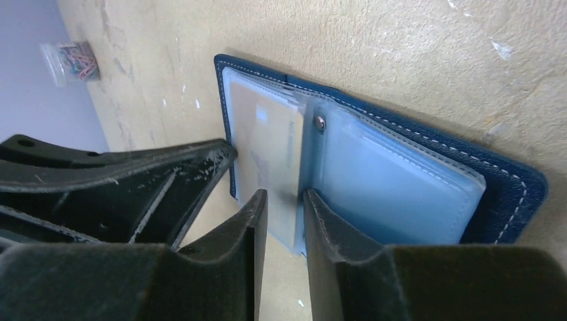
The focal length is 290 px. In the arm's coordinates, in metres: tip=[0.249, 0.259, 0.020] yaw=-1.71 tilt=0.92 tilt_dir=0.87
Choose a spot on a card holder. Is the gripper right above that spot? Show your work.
Card holder: at (422, 188)
Where the gripper would land: (286, 194)
Offset right in the image: about 0.064 m
Offset up in the image: about 0.032 m
Image right, in the arm's axes = (cos(yaw), sin(yaw)) = (cos(-1.71), sin(-1.71)) = (-0.139, -0.990)
Image up, in the arm's axes = (-sin(yaw), cos(yaw)) = (0.990, -0.139)
Move = offset right * image right + offset up * image up = 0.064 * (-0.139, -0.990) + 0.032 * (0.990, -0.139) = (0.023, -0.068) m
Goal = tip + move = (0.249, 0.259) + (0.023, -0.068) = (0.272, 0.191) m
Distance to move = sqrt(0.023^2 + (-0.068)^2) = 0.072 m
Lined up (within 0.02 m)? 0.072 >= 0.02, so no
